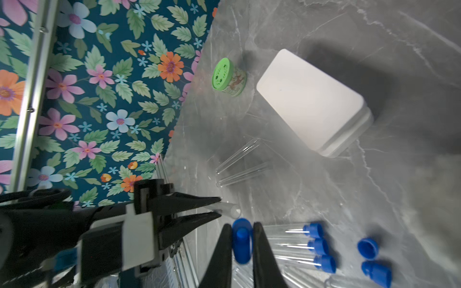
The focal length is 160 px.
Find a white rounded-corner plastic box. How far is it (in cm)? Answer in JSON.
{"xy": [322, 109], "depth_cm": 17.1}
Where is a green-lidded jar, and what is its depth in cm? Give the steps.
Position in the image: (229, 76)
Edges: (213, 70), (245, 83)
Size in the image = sqrt((245 - 213)^2 + (83 - 70)^2) = 35 px
True size ≈ 7.9 cm
Depth = focal length * true size / size in the image = 160 * 7.9 / 35 = 36.1 cm
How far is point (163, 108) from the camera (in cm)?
67.5
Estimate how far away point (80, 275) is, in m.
0.112
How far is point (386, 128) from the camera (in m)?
0.171
